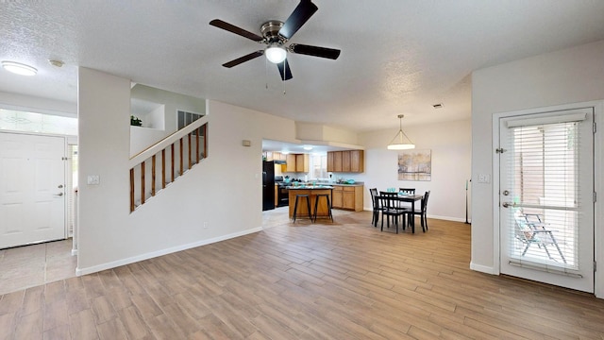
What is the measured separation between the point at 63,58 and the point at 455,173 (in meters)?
8.08

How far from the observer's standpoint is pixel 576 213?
8.68 feet

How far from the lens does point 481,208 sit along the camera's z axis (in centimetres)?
318

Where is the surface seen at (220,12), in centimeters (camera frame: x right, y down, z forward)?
(-71, -136, 202)

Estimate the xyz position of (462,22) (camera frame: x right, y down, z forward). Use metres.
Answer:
(1.47, -1.35, 2.13)

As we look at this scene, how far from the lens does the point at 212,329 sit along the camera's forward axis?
2025mm

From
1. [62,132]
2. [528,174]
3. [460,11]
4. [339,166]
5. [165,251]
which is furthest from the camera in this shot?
[339,166]

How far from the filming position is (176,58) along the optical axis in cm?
285

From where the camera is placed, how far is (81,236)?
3.11m

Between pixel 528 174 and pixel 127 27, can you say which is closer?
pixel 127 27

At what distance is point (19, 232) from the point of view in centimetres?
421

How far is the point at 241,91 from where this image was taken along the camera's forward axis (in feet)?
13.0

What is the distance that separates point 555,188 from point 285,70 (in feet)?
11.2

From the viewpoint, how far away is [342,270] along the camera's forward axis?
3180 mm

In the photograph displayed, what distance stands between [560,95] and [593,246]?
1705 millimetres

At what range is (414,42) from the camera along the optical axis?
97.8 inches

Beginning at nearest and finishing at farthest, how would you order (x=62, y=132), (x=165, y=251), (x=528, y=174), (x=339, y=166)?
(x=528, y=174), (x=165, y=251), (x=62, y=132), (x=339, y=166)

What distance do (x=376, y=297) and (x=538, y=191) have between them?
238cm

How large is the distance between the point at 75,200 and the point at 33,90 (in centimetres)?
207

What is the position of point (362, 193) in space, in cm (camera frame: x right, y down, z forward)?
(215, 82, 823)

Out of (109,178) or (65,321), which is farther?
(109,178)

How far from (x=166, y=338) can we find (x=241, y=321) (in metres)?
0.59

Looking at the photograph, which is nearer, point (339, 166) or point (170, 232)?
point (170, 232)
